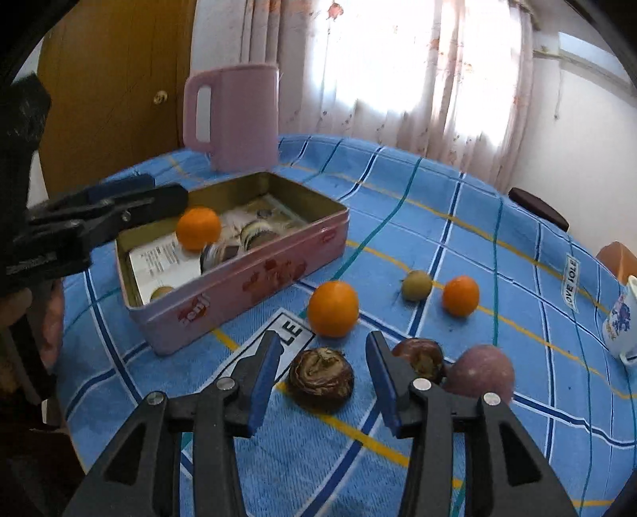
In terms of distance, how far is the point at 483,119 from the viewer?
125.8 centimetres

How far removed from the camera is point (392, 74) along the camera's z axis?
2.959 ft

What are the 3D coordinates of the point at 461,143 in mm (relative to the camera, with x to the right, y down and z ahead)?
(977, -906, 1317)

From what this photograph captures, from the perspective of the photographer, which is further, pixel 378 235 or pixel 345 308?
pixel 378 235

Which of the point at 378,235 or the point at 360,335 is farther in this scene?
the point at 378,235

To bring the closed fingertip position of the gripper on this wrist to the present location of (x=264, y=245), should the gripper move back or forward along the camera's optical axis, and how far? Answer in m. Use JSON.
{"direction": "forward", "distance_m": 0.034}

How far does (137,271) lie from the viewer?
0.192 metres

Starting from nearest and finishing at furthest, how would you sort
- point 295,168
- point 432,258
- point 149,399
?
point 149,399 → point 432,258 → point 295,168

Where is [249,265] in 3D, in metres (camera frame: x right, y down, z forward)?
(-0.048, -0.005, 0.160)

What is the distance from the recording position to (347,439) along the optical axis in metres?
0.112

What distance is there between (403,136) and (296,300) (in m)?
1.368

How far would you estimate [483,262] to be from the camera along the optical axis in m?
0.253

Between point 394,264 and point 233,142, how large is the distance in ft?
1.150

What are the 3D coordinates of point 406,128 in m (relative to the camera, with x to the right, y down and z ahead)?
(0.486, -0.829, 1.150)

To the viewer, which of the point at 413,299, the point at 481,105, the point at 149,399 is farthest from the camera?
the point at 481,105

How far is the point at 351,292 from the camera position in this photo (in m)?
0.163

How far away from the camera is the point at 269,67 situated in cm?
30.4

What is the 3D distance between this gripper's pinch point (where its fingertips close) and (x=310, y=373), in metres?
0.019

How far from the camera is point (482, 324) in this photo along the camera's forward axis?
181 mm

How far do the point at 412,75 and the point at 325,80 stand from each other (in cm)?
53.6

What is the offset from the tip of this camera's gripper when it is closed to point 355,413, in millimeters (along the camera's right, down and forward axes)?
(19, 45, -4)

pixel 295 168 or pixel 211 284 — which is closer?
pixel 211 284

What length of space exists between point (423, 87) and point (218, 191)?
1335 mm

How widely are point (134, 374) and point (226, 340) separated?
0.076 m

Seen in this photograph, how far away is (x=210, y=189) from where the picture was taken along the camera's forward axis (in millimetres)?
249

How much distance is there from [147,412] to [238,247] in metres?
0.145

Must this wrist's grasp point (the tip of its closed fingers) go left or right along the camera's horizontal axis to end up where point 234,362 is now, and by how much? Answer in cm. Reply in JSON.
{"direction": "left", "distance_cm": 5.7}
